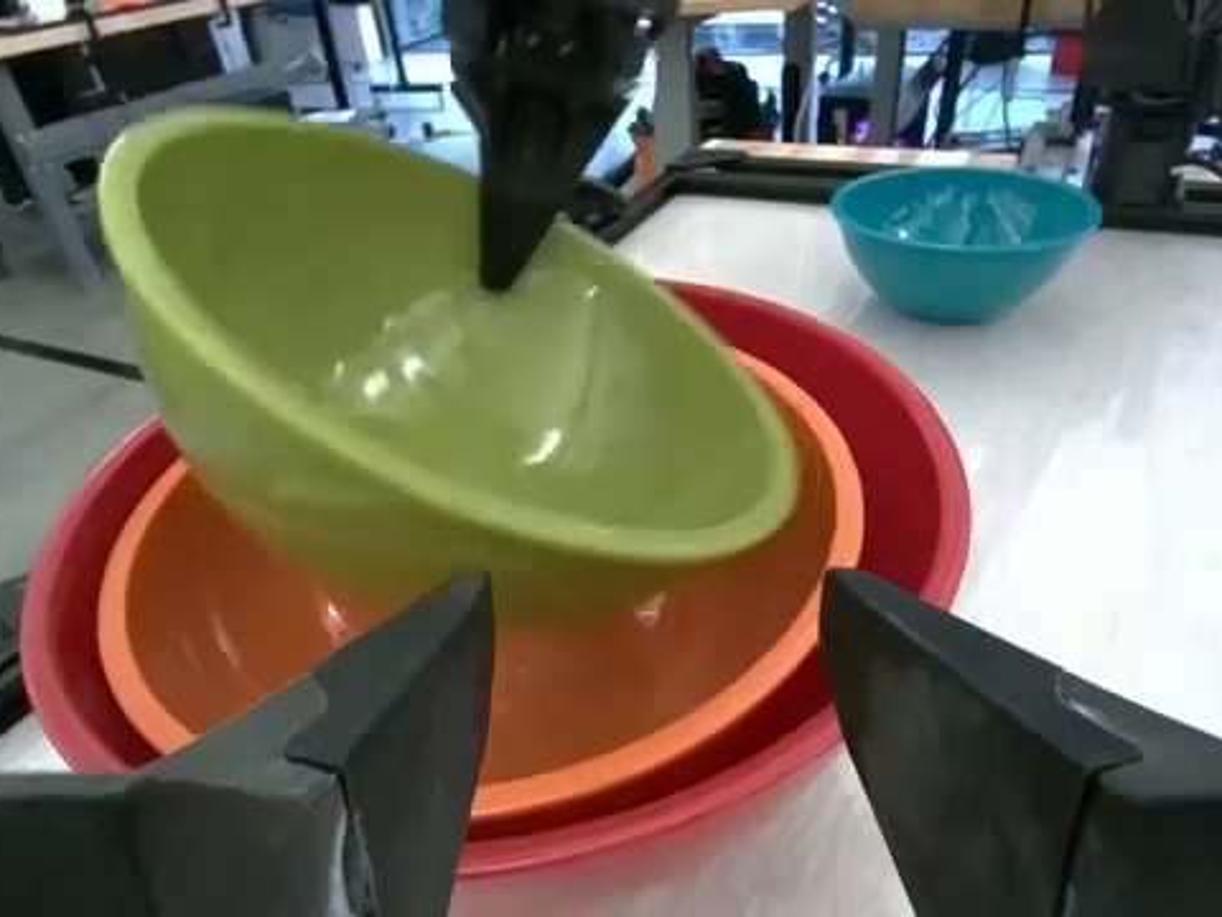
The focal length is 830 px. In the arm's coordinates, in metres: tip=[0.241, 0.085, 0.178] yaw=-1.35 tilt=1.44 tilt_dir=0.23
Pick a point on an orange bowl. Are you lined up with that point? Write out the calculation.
Orange bowl: pixel (627, 686)
Spot straight below the gripper: (664, 845)
Gap right in the image ≈ -0.005 m
Gap up in the image ≈ 0.117 m
Image right, in the arm's axes = (cos(yaw), sin(yaw)) = (cos(-1.35), sin(-1.35)) = (0.219, -0.976)
Image up, in the arm's axes = (-sin(yaw), cos(yaw)) = (0.976, 0.219)
Move = gap right · image right + gap up · image up = -0.005 · (0.219, -0.976) + 0.117 · (0.976, 0.219) = (0.113, 0.031) m
Target = tip + move = (0.241, 0.085) + (0.113, 0.031) = (0.354, 0.116) m
Distance to move = √(0.113² + 0.031²) = 0.117 m
Lined up (within 0.02 m)? 0.117 ≥ 0.02, so no
